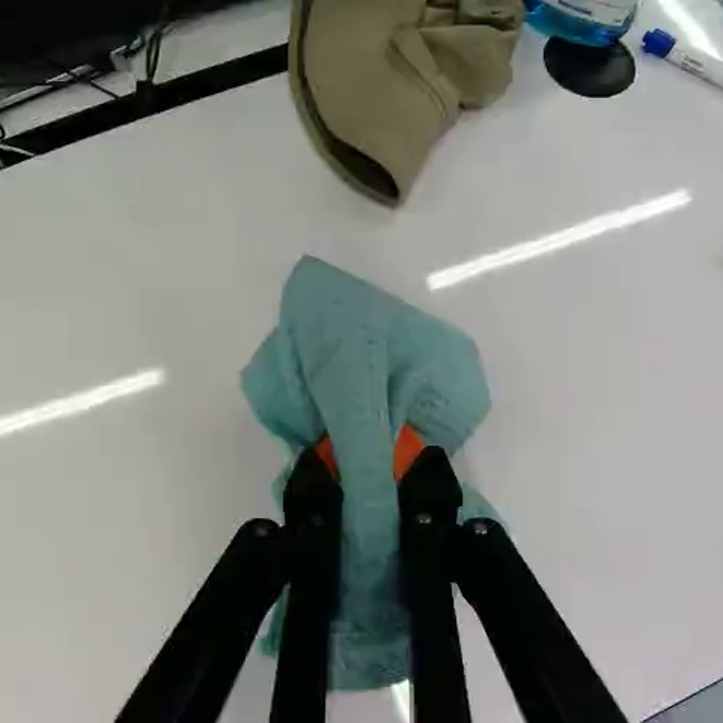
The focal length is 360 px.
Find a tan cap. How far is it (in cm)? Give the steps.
Pixel: (386, 71)
Opposite edges: (295, 101), (490, 101)
Apparent span = 490 - 295 = 195 px
Real span: about 17.8 cm
Depth = focal length * real span / apparent span = 360 * 17.8 / 195 = 32.9 cm
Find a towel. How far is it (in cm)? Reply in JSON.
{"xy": [356, 365], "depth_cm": 12.6}
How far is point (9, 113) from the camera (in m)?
0.329
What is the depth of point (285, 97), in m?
0.338
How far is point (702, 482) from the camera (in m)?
0.263
